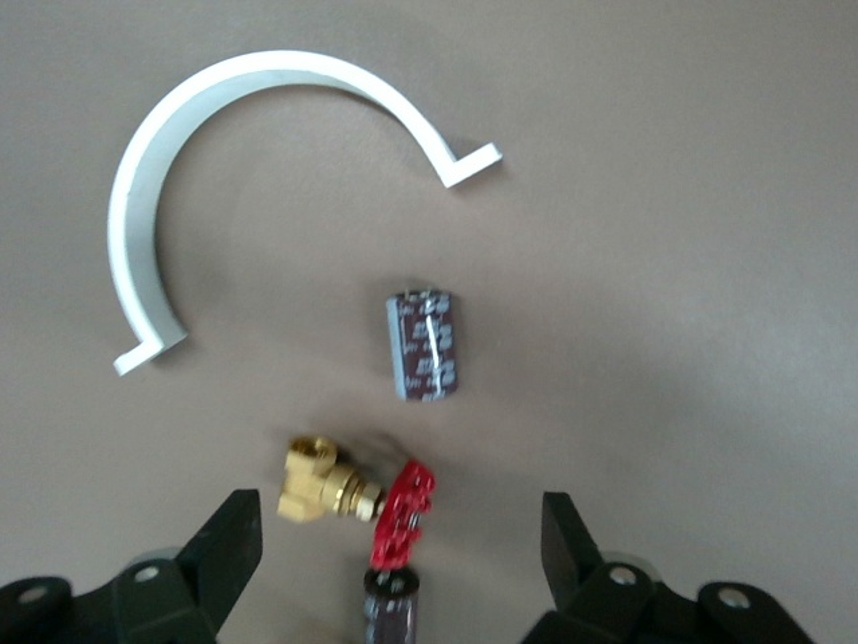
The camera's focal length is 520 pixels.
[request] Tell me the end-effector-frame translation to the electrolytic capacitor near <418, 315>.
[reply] right: 4 mm, up: 61 mm, forward: 71 mm
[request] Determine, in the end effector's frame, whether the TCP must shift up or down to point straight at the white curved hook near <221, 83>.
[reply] up
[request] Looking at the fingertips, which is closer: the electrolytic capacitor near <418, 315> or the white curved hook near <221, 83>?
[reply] the electrolytic capacitor
